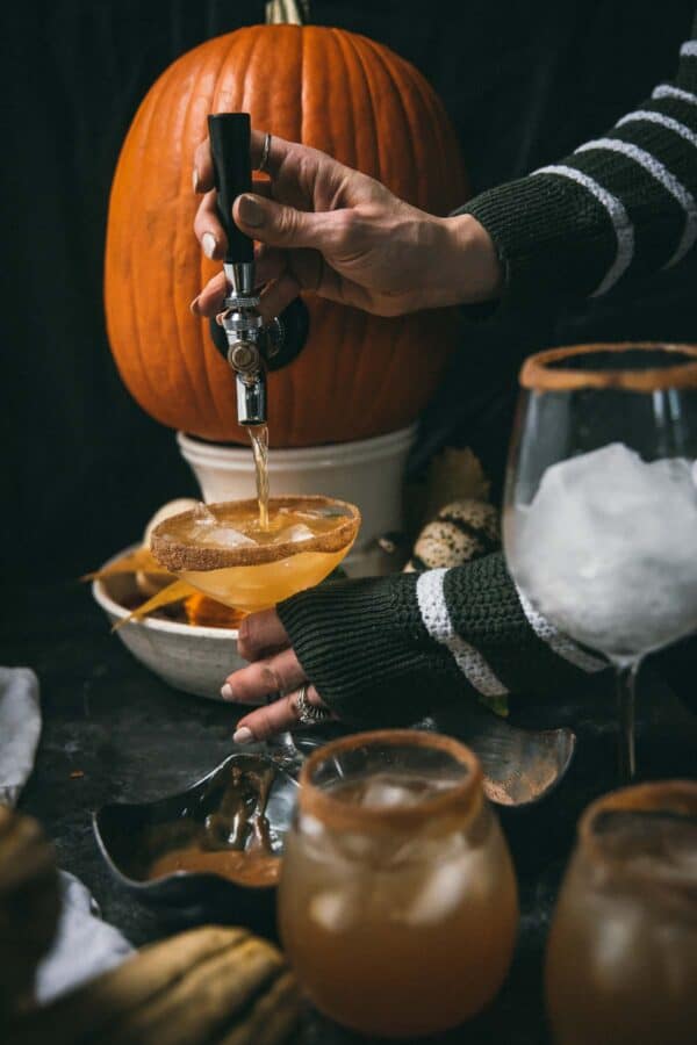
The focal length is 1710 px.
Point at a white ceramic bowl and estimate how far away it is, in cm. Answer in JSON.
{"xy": [171, 642], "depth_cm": 114.7}
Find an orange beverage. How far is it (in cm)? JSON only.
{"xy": [256, 547], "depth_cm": 102.2}
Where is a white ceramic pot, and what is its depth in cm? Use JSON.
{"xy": [318, 476], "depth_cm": 126.7}
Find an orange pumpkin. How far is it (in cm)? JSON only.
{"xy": [174, 266], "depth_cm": 123.1}
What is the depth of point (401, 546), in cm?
129.8
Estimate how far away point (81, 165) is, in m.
1.41
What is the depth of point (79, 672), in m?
1.25
